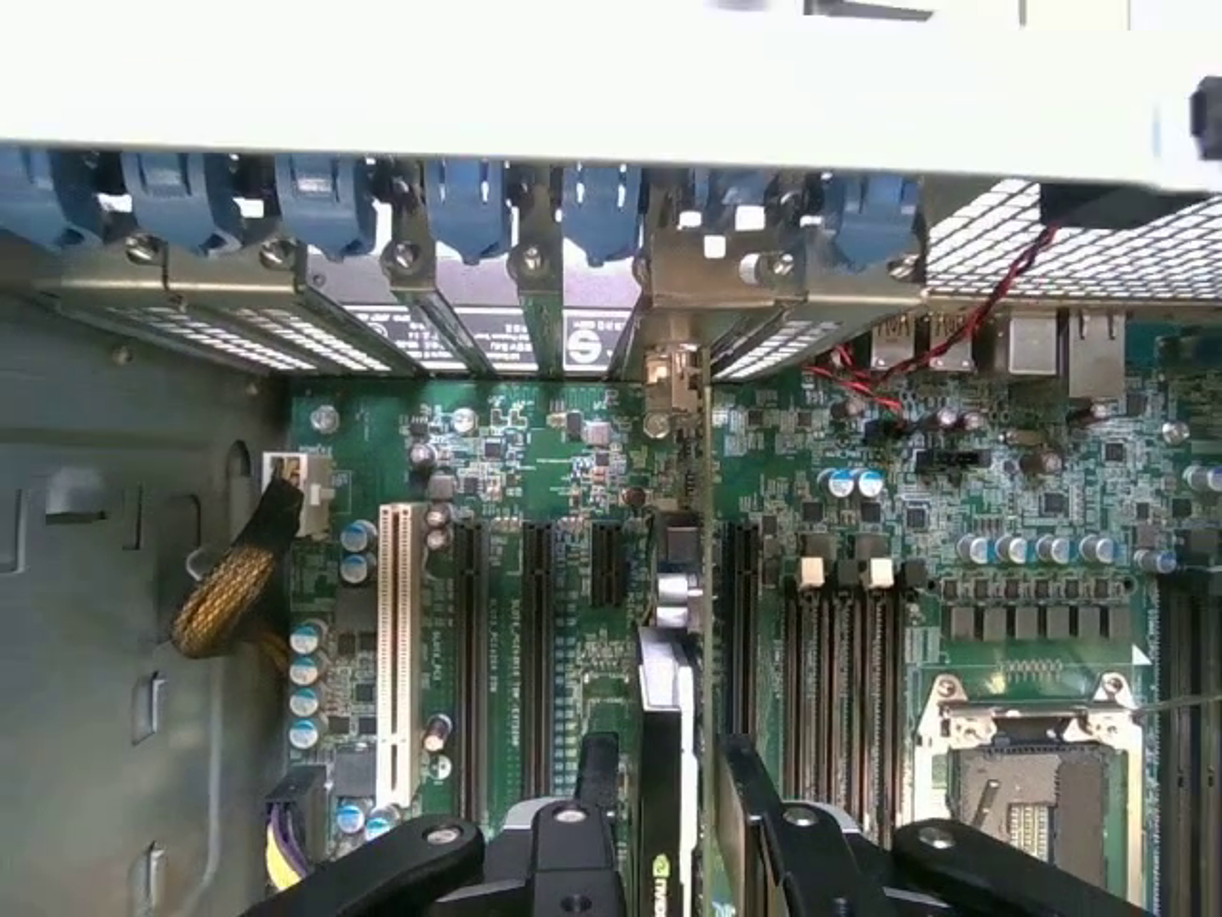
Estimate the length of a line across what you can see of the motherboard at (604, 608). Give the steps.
Real span: about 27.6 cm
Opposite edges: (292, 604), (1165, 617)
Span in the image = sqrt((1165 - 292)^2 + (617 - 604)^2) = 873 px
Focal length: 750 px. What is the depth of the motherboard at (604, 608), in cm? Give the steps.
Depth = focal length * real span / span in the image = 750 * 27.6 / 873 = 23.7 cm
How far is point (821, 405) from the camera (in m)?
0.236
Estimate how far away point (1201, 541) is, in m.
0.239
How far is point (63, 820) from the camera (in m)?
0.137
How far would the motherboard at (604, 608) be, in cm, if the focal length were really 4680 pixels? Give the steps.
Depth = focal length * real span / span in the image = 4680 * 27.6 / 873 = 148.0 cm
